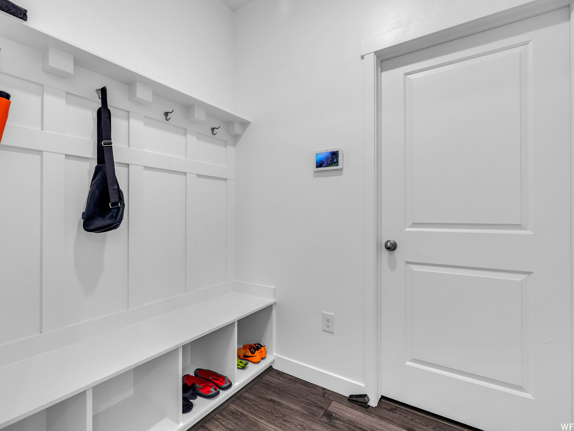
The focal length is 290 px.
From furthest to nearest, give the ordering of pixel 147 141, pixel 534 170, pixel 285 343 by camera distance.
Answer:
1. pixel 285 343
2. pixel 147 141
3. pixel 534 170

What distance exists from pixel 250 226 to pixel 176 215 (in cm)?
57

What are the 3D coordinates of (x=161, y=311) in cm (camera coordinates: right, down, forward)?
(-75, 57, 170)

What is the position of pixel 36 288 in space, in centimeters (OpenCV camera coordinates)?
(-109, 32, 121)

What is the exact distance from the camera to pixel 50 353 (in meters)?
1.22

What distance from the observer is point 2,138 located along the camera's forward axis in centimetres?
111

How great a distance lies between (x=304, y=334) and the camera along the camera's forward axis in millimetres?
1931

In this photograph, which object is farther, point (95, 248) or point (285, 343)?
point (285, 343)

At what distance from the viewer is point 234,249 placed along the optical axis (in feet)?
7.37

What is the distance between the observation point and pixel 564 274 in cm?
134

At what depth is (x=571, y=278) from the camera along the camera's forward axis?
132 cm

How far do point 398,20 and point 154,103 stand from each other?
1448mm

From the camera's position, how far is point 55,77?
1.27 metres

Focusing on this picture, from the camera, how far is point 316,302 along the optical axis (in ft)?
6.20

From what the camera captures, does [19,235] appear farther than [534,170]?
No

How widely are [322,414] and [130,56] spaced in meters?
2.25

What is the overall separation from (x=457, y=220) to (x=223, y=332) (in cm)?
145

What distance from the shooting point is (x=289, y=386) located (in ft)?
5.97

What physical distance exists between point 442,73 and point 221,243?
1715 millimetres

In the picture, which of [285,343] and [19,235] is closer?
[19,235]

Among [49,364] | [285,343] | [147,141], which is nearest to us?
[49,364]

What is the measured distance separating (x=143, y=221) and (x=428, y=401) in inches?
72.9

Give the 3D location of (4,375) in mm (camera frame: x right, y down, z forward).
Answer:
(-1071, 606, 1057)
